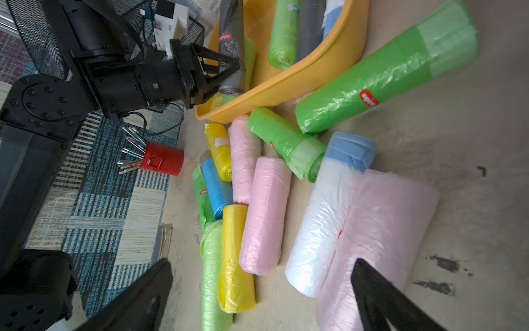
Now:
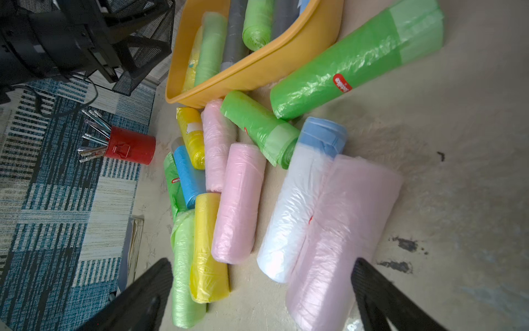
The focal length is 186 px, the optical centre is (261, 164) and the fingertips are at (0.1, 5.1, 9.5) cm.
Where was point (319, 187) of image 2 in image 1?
[349, 202]
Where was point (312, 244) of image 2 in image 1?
[343, 258]
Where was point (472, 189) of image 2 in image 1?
[521, 207]
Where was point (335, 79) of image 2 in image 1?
[362, 94]
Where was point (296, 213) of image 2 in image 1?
[324, 226]
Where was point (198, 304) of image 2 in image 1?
[226, 314]
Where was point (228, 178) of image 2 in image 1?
[255, 191]
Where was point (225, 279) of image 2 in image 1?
[252, 290]
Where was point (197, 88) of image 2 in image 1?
[225, 106]
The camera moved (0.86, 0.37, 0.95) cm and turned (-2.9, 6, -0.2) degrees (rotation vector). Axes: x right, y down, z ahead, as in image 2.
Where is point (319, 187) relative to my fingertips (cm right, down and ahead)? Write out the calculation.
Match in image 1: (349, 202)
Lens distortion: small
Corrected for the turn = (349, 202) rotated by (2.9, -6, 0.2) degrees = (325, 191)
Shift in x = 325 − 319 = 6 px, too small to triangulate
Depth by eye ≈ 16.8 cm
Right of the camera = (x − centre x) × depth / focal length = (319 − 261) × 16.8 / 186 = 5.2 cm
Down from the camera = (y − centre y) × depth / focal length = (187 − 164) × 16.8 / 186 = 2.1 cm
Offset = (right, down, depth) − fingertips = (5.2, 2.1, 16.8) − (0.1, 5.1, 9.5) = (5.1, -3.0, 7.3) cm
Would closing now pinch that exact spot? no
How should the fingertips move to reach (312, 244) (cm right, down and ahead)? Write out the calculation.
Match in image 1: (343, 258)
Lens distortion: small
Corrected for the turn = (343, 258) rotated by (2.9, -6, 0.2) degrees = (319, 243)
Shift in x = 319 − 312 = 7 px, too small to triangulate
Depth by eye ≈ 15.1 cm
Right of the camera ≈ 4.2 cm
Down from the camera ≈ 6.0 cm
Offset = (right, down, depth) − fingertips = (4.2, 6.0, 15.1) − (0.1, 5.1, 9.5) = (4.1, 0.9, 5.6) cm
Would closing now pinch that exact spot? no
